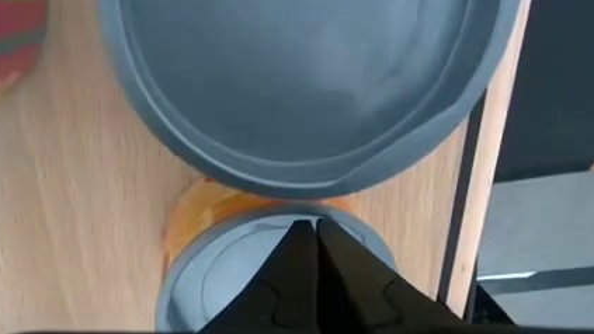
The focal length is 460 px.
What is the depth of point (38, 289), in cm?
14.2
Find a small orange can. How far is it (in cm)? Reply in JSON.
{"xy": [233, 277], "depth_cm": 11.4}
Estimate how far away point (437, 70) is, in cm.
8.1
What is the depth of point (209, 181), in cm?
13.5
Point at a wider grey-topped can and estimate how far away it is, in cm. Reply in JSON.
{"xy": [302, 37], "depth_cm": 7.4}
